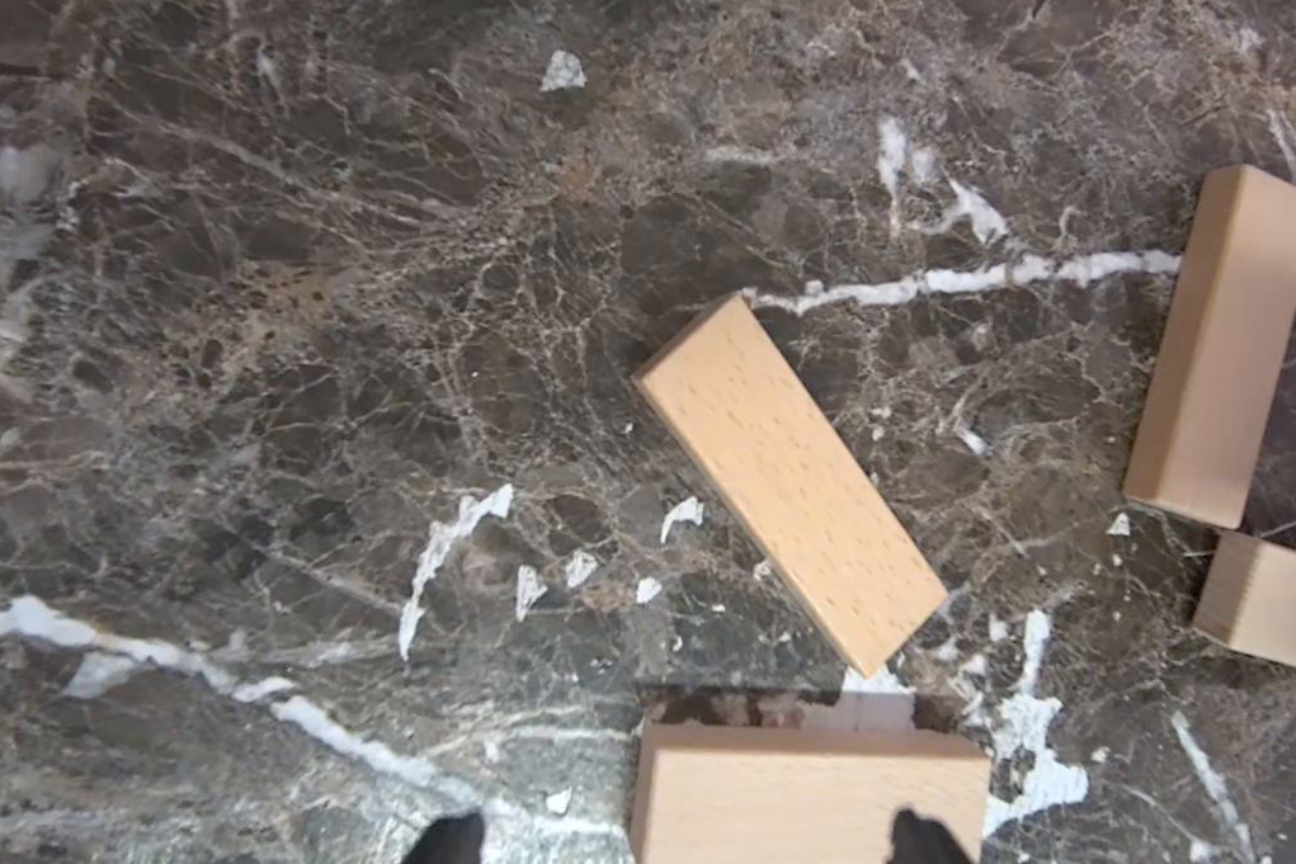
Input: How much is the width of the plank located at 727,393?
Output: 30 mm
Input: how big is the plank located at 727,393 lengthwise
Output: 90 mm
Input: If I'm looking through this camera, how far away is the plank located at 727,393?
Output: 196 mm
